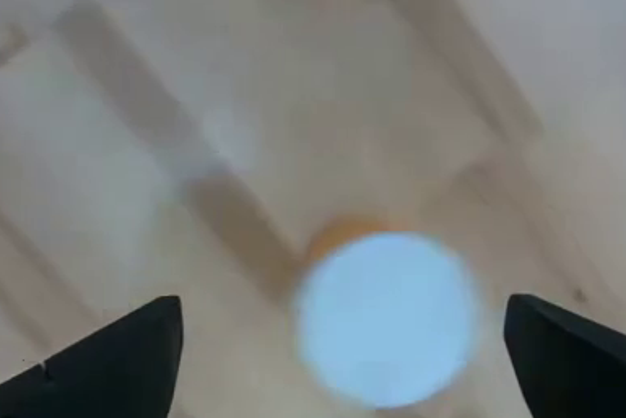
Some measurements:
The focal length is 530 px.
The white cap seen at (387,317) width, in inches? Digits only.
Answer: 1.9
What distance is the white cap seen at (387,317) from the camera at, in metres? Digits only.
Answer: 0.134
